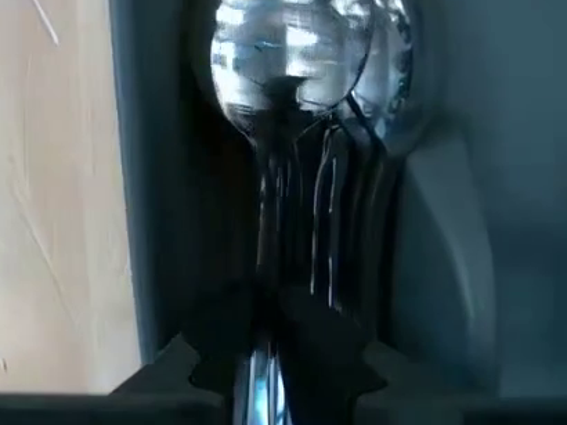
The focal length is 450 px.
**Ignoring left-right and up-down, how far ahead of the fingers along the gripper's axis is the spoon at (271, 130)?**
0.006 m

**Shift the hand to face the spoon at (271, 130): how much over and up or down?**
0.000 m to the right, 0.039 m up

